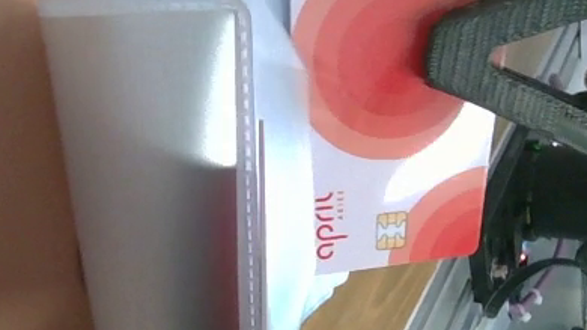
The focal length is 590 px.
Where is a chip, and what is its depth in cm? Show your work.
Pixel: (393, 237)
Edge pixels: (391, 211), (391, 249)
Apparent size = 249 - 211 = 38 px
True size: about 1.1 cm
Depth = focal length * true size / apparent size = 590 * 1.1 / 38 = 17.1 cm
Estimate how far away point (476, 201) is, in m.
0.163
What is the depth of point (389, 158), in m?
0.153
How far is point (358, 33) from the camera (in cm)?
13.9
